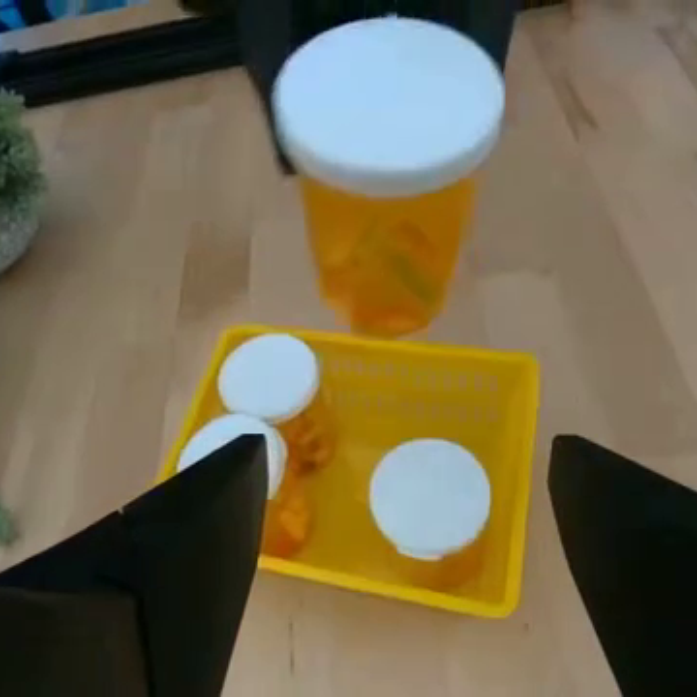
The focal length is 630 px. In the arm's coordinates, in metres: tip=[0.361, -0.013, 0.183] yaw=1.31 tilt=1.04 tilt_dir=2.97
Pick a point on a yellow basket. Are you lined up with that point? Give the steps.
Yellow basket: at (415, 390)
Going straight down, the gripper lands at: (439, 690)
Gap right in the image ≈ 0.002 m
Gap up in the image ≈ 0.125 m
Image right, in the arm's axes = (cos(yaw), sin(yaw)) = (cos(1.31), sin(1.31)) = (0.258, 0.966)
Image up, in the arm's axes = (-sin(yaw), cos(yaw)) = (-0.966, 0.258)
Move = gap right × image right + gap up × image up = 0.002 × (0.258, 0.966) + 0.125 × (-0.966, 0.258) = (-0.120, 0.034) m
Goal = tip + move = (0.361, -0.013) + (-0.120, 0.034) = (0.241, 0.021) m
Distance to move = √((-0.120)² + 0.034²) = 0.125 m
Lined up (within 0.02 m)? 0.125 ≥ 0.02, so no
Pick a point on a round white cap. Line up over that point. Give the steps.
Round white cap: at (268, 374)
Going straight down, the gripper lands at: (439, 690)
Gap right in the image ≈ -0.061 m
Gap up in the image ≈ 0.113 m
Image right, in the arm's axes = (cos(yaw), sin(yaw)) = (cos(1.31), sin(1.31)) = (0.258, 0.966)
Image up, in the arm's axes = (-sin(yaw), cos(yaw)) = (-0.966, 0.258)
Move = gap right × image right + gap up × image up = -0.061 × (0.258, 0.966) + 0.113 × (-0.966, 0.258) = (-0.125, -0.030) m
Goal = tip + move = (0.361, -0.013) + (-0.125, -0.030) = (0.236, -0.043) m
Distance to move = √((-0.125)² + (-0.030)²) = 0.129 m
Lined up before the move (within 0.02 m)? 0.129 ≥ 0.02, so no
